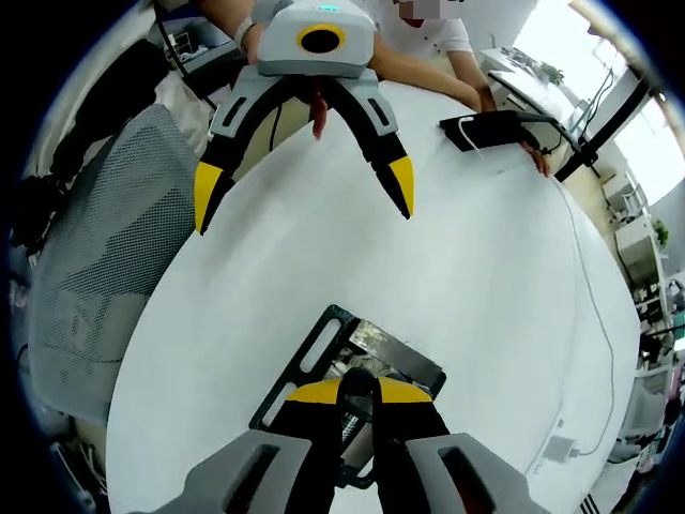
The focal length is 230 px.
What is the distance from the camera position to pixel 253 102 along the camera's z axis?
0.372 ft

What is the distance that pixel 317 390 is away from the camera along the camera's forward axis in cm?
8.9

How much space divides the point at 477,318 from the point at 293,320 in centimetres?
19.4

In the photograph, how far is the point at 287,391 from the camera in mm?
180

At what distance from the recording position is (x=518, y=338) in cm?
21.9

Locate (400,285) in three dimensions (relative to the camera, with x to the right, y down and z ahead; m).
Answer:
(0.048, 0.013, 0.223)

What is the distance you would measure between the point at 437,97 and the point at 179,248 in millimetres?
544

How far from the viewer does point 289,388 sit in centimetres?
18.1

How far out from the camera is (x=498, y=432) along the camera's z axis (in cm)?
18.3

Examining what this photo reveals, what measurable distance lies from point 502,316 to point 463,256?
88mm

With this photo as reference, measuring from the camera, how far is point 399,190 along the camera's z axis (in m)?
0.162

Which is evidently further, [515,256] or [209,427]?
[515,256]

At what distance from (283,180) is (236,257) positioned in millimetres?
107

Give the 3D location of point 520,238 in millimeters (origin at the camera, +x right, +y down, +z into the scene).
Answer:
(244, -49, 263)

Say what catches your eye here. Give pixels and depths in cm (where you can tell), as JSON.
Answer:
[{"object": "dark rubber stopper", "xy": [360, 380], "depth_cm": 11.7}, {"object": "mesh chair", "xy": [95, 268]}]

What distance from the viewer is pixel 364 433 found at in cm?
15.3

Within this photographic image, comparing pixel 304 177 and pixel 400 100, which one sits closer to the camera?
pixel 304 177

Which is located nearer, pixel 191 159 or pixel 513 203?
pixel 191 159
